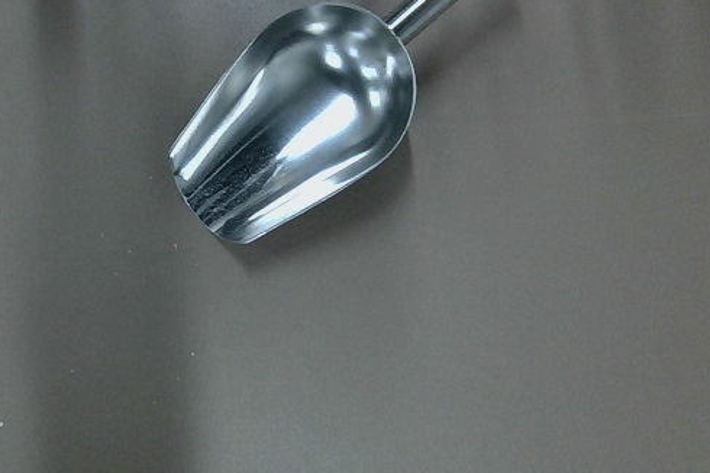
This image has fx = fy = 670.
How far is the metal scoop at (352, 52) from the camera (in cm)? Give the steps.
Actual size ~ 7.9 cm
Opposite edges: (308, 7), (412, 112)
Size in pixels = sqrt((412 - 308)**2 + (112 - 7)**2) = 148 px
Distance from the camera = focal length * actual size / size in pixels = 670 * 7.9 / 148 = 35.8 cm
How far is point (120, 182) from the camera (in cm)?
39.6
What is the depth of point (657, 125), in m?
0.385
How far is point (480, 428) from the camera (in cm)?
37.2
